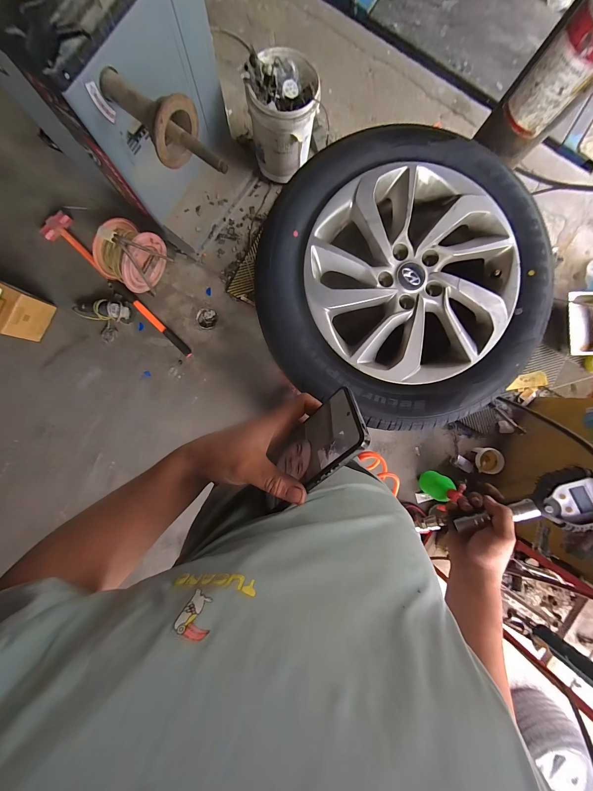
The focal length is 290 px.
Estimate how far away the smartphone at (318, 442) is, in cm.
31.0
